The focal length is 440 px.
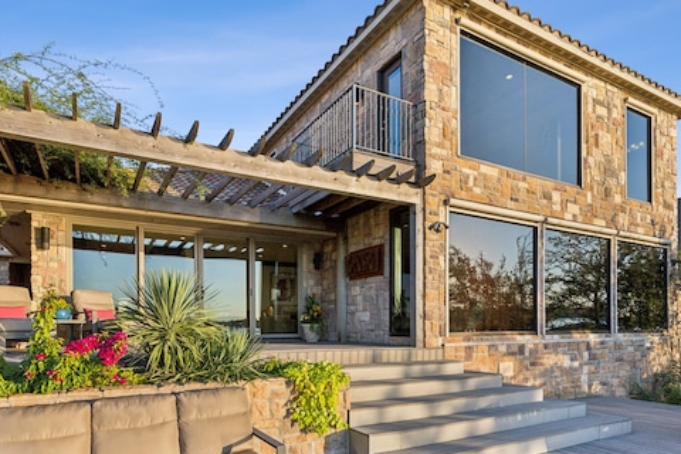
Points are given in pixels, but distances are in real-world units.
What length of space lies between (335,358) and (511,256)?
12.8ft

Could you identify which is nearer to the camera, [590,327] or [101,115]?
[101,115]

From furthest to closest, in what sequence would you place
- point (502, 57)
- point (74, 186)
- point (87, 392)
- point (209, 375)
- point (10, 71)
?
1. point (502, 57)
2. point (74, 186)
3. point (10, 71)
4. point (209, 375)
5. point (87, 392)

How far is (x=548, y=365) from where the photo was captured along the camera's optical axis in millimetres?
7919

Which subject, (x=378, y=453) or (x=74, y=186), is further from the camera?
(x=74, y=186)

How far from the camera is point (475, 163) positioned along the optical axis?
24.4 feet

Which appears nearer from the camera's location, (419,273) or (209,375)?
(209,375)

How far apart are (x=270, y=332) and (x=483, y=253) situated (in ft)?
14.4

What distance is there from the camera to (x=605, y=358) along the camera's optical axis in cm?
886

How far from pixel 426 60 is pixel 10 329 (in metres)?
6.95

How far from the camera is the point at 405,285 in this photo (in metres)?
6.91

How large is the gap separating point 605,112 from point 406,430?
8.16 meters

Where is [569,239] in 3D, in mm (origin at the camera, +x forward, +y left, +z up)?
(8626, -4395, -249)

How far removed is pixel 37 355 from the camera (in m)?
3.32

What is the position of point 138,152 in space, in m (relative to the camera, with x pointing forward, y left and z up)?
(4.47, 2.08, 0.76)

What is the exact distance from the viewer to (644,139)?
10.4 m

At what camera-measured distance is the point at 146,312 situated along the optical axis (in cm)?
424

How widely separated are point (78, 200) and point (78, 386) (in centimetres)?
390

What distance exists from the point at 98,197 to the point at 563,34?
8359mm

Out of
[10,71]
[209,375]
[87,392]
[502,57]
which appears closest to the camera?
[87,392]

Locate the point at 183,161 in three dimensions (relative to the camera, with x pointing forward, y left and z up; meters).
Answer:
(4.71, 1.70, 0.70)

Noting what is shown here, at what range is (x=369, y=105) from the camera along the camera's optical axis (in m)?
7.87

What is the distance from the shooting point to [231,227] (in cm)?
832
